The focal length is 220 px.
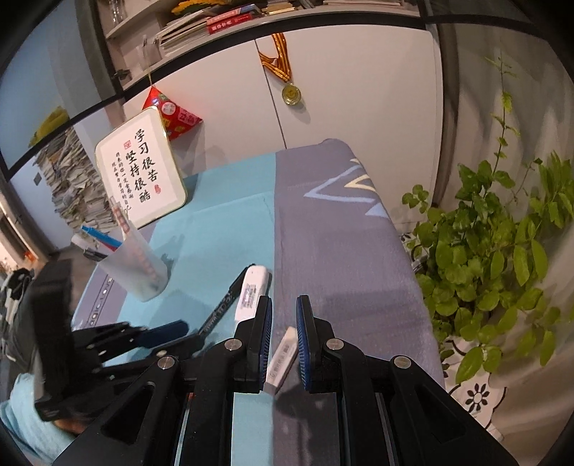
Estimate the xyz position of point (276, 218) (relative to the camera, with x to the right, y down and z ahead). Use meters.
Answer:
(-0.013, -0.039, 0.321)

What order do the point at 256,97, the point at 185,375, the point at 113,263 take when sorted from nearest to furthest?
1. the point at 185,375
2. the point at 113,263
3. the point at 256,97

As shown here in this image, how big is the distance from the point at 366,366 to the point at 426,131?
0.771m

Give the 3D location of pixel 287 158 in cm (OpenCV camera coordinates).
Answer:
(0.4, -18.8, 45.6)

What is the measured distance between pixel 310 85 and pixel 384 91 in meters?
0.218

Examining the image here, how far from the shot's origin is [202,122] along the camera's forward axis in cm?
59.2

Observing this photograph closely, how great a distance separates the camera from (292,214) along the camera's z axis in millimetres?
318

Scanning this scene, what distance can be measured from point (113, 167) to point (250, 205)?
34.6cm

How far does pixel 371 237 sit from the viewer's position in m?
0.255

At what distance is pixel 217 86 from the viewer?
0.506 m

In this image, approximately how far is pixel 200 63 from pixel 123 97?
0.347 metres

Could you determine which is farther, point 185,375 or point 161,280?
point 161,280

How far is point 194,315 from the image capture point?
23.6 centimetres

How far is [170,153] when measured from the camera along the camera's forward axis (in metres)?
0.382

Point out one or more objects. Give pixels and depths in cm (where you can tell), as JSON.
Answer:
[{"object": "framed calligraphy panel", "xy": [141, 168], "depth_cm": 37.8}, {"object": "leafy plant", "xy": [484, 251]}]

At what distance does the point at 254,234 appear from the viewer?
1.011 ft

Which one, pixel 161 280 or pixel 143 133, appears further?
pixel 143 133

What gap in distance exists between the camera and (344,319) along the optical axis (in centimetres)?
19.5
